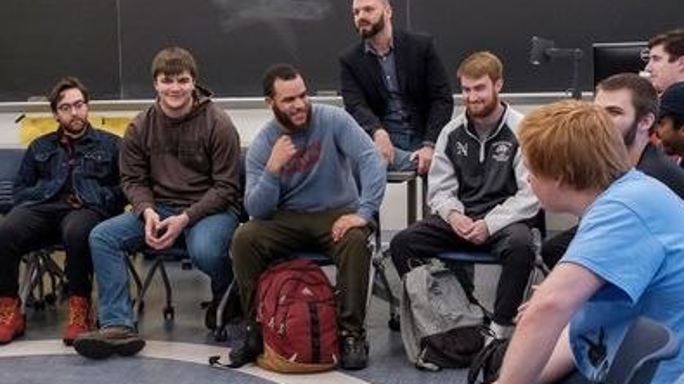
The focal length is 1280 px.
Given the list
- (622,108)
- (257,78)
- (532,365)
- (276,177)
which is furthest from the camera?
(257,78)

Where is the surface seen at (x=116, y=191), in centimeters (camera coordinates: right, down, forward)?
(-113, -1, 640)

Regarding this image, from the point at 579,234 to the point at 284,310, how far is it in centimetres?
284

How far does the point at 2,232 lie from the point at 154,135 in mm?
890

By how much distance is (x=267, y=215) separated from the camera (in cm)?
582

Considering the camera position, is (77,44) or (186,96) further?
(77,44)

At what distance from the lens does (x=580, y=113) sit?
2951mm

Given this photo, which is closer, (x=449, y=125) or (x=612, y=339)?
(x=612, y=339)

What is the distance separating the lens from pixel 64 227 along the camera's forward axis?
20.2 feet

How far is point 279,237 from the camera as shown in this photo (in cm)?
575

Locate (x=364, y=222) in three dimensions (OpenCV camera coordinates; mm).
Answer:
(99, 135, 5727)

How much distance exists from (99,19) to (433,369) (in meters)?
3.99

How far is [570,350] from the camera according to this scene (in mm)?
2991

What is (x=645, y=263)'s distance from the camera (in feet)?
8.74

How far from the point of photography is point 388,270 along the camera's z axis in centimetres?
756

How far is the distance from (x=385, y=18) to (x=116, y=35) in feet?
7.54

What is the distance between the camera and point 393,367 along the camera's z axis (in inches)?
217

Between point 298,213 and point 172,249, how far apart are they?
27.8 inches

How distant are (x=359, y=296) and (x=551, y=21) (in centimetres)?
300

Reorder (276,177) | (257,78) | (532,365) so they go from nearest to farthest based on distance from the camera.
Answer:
(532,365)
(276,177)
(257,78)

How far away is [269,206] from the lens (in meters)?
5.77

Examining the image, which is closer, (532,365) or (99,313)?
(532,365)

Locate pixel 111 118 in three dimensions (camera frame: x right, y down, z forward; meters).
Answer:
(-1.48, -0.48, 8.18)
